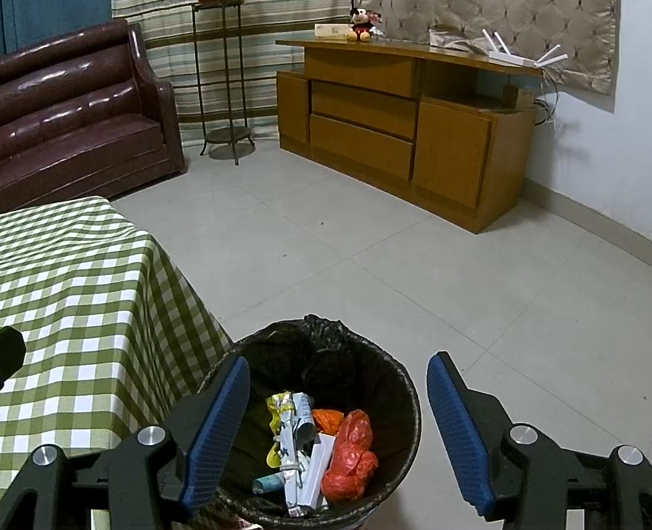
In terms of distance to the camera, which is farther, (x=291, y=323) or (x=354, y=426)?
(x=291, y=323)

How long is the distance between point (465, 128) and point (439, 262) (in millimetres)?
512

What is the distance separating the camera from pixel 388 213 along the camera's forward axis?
5.285 ft

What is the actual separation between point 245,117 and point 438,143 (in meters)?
1.357

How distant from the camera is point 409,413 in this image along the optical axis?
0.344 m

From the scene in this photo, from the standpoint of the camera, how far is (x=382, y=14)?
1.875 metres

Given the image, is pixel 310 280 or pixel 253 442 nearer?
pixel 253 442

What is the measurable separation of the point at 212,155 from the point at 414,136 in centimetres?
129.7

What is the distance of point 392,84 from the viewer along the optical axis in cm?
142.0

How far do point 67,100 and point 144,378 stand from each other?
2342 millimetres

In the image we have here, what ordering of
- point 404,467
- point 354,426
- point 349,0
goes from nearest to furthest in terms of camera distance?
point 404,467
point 354,426
point 349,0

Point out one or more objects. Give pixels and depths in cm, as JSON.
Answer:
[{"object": "bin", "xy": [405, 405], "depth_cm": 35.5}]

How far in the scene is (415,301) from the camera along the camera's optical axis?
118.1cm

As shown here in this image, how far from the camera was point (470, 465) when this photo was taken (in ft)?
0.233

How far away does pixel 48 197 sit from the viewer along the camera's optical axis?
151.2cm

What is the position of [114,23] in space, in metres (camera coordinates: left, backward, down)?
(1.360, -1.797, -1.524)

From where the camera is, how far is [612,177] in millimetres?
1339

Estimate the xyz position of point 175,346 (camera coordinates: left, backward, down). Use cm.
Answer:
(19.2, -45.3, 10.3)
